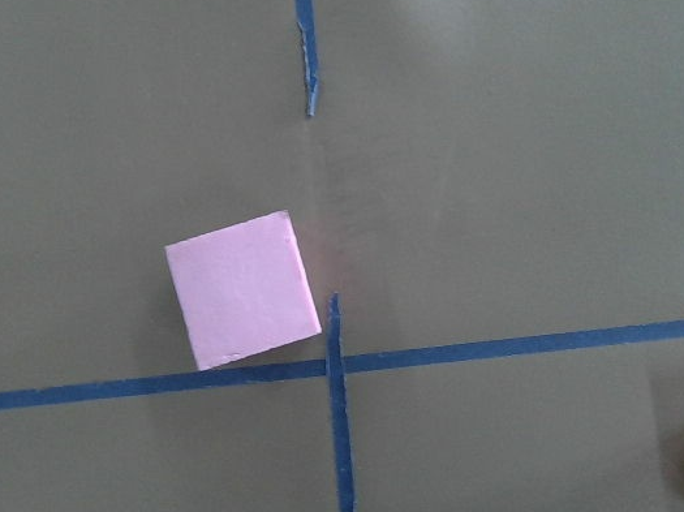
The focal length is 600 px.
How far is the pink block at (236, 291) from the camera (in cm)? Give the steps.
Physical span ≈ 5.9 cm
Edges: (181, 308), (304, 272)
Span in the image = √((304 - 181)² + (308 - 272)²) = 128 px
Depth = focal length · physical span / span in the image = 600 · 5.9 / 128 = 27.7 cm
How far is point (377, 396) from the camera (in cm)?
33.5
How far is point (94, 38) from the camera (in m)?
0.342
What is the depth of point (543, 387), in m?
0.337
